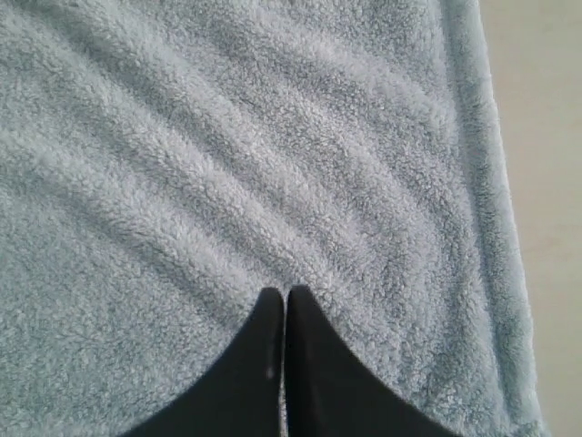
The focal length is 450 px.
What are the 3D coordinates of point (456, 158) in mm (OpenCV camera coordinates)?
(89, -22, 242)

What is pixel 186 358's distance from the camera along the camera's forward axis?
0.705ft

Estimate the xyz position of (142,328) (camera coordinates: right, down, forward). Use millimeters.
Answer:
(-70, 60, 213)

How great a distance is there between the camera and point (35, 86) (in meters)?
0.228

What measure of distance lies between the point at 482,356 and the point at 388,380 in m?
0.050

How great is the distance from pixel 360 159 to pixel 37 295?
0.561ft

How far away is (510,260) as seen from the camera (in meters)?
0.235

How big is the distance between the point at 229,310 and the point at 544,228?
6.70 inches

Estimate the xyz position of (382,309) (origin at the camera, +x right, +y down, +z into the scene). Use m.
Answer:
(0.046, 0.054, 0.224)

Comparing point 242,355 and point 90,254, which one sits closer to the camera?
point 242,355

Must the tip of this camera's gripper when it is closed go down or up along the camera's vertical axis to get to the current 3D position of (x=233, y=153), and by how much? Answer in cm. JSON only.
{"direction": "up", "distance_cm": 5.6}

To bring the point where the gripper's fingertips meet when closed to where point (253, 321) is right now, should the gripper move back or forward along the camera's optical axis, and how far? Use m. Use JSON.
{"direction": "back", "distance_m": 0.025}

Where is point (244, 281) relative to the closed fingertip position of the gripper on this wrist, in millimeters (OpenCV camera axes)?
(-22, 8, 100)

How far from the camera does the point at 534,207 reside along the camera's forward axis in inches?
9.51

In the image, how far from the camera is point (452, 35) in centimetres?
25.2

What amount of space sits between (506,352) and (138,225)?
0.193m

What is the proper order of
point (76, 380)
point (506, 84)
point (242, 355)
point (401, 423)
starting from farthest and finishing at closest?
point (506, 84)
point (76, 380)
point (242, 355)
point (401, 423)

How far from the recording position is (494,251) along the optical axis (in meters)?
0.236

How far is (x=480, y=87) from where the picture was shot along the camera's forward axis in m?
0.249

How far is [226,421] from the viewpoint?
6.2cm

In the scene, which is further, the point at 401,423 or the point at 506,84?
the point at 506,84

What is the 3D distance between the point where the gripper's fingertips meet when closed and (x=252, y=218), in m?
0.109

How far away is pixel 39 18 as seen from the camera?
9.14 inches

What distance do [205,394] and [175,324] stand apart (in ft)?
0.507

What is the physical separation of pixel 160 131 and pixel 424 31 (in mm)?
154

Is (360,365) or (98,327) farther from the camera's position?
(98,327)

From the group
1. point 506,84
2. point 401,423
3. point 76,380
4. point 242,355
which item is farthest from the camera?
point 506,84
